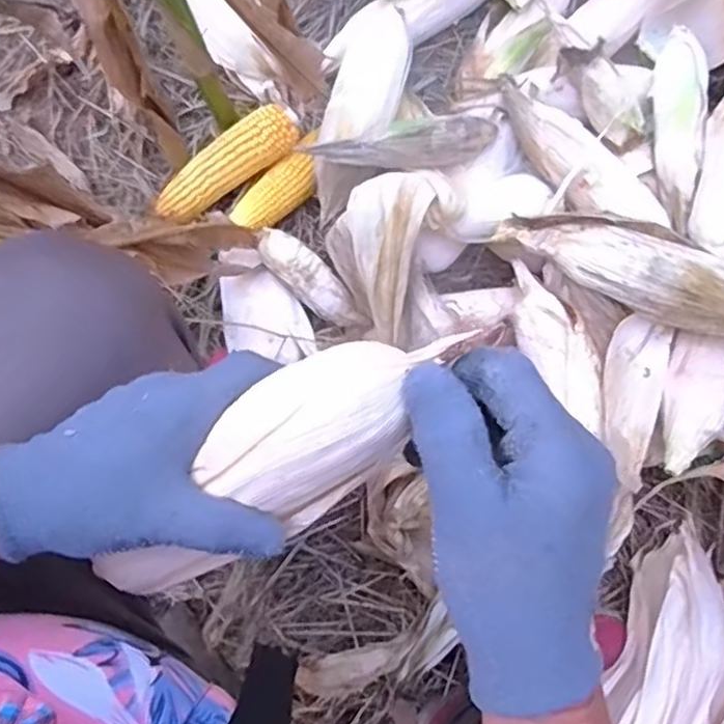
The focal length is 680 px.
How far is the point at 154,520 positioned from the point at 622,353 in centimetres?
54.8

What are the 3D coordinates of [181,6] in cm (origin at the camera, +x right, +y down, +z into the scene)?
(-15.7, -31.0, 59.0)

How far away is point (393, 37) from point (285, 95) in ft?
0.488

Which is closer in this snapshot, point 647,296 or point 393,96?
point 647,296

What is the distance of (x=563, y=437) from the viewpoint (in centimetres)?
23.8

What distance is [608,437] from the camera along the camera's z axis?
0.624 meters

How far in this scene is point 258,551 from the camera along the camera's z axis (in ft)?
0.978

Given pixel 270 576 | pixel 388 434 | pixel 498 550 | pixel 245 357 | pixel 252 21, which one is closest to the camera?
pixel 498 550

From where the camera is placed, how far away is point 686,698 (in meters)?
0.663

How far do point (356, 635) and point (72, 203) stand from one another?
0.532 m

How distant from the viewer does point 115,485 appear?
294mm

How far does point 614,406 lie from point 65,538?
508 millimetres

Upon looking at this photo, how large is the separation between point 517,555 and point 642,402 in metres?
0.488

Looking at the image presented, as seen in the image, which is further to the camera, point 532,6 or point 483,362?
point 532,6

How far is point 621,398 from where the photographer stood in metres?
0.664

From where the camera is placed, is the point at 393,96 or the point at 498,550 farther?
the point at 393,96

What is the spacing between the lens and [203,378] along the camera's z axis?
31.4 cm

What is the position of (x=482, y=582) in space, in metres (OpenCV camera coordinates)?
(0.042, 0.077, 0.240)

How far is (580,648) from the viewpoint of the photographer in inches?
9.58

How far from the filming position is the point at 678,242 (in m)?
0.671

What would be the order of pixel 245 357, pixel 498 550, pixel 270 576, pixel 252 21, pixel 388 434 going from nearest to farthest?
pixel 498 550 → pixel 388 434 → pixel 245 357 → pixel 252 21 → pixel 270 576

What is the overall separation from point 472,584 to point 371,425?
0.068m

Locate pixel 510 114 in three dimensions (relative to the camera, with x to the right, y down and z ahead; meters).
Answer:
(0.171, -0.284, 0.768)
